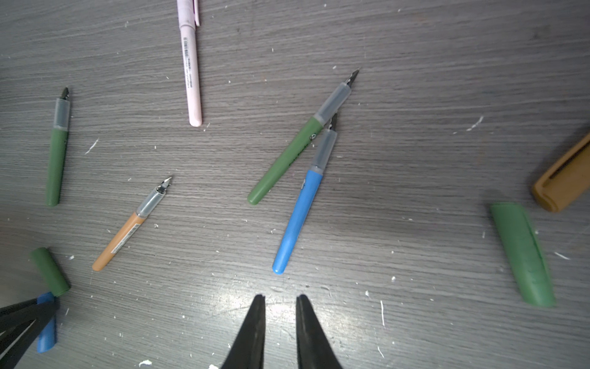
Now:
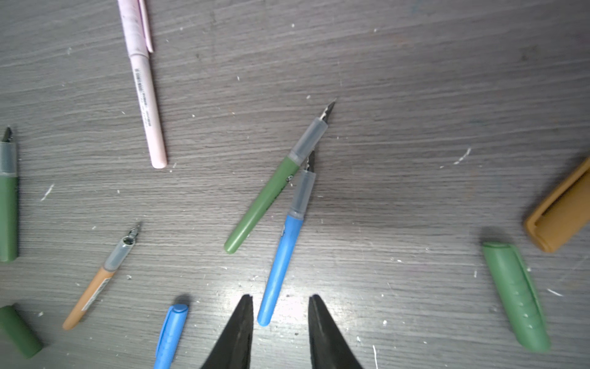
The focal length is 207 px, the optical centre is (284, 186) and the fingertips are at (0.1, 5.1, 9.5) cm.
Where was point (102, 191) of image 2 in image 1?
[141, 147]
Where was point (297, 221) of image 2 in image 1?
[317, 175]
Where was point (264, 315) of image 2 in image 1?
[279, 264]
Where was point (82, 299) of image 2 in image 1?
[113, 243]
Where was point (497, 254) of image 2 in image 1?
[506, 212]
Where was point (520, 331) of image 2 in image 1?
[525, 286]
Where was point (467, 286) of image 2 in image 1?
[475, 246]
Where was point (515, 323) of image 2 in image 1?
[520, 279]
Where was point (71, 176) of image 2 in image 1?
[114, 132]
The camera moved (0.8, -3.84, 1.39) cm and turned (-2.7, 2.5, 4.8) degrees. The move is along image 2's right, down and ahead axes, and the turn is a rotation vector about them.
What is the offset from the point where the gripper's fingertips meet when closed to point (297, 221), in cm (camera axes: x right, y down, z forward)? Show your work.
Match in image 1: (317, 175)
Lens distortion: small
Without the rotation = (317, 175) rotated by (2.7, -2.5, -4.8) degrees = (306, 163)
Disparity in y = 163 - 221 = -58 px
Pixels from centre = 163 - 186 = -23 px
Depth = (focal length * move down - pixels from centre * move ahead) / disparity = (207 * (-3.84) - (-23) * 1.39) / (-58) = (-794.88 - (-31.97)) / (-58) = -762.91 / (-58) = 13.2 cm
Right of the camera = (x - centre x) * depth / focal length = (297 - 284) * 13.2 / 207 = 0.8 cm
Down from the camera = (y - centre y) * depth / focal length = (221 - 186) * 13.2 / 207 = 2.2 cm
From the fingertips = (right, down, depth) - fingertips = (0.8, 2.2, 13.2) - (0.1, 5.1, 9.5) = (0.7, -2.9, 3.7) cm
Is that point where the fingertips would close? no
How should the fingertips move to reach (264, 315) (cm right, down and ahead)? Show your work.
Match in image 1: (279, 264)
Lens distortion: small
Without the rotation = (279, 264) rotated by (2.7, -2.5, -4.8) degrees = (276, 254)
Disparity in y = 254 - 315 = -61 px
Pixels from centre = 254 - 186 = 68 px
Depth = (focal length * move down - pixels from centre * move ahead) / disparity = (207 * (-3.84) - 68 * 1.39) / (-61) = (-794.88 - 94.52) / (-61) = -889.4 / (-61) = 14.6 cm
Right of the camera ~ -1.4 cm
Down from the camera ~ 8.5 cm
From the fingertips = (right, down, depth) - fingertips = (-1.4, 8.5, 14.6) - (0.1, 5.1, 9.5) = (-1.5, 3.4, 5.1) cm
Is that point where the fingertips would close? no
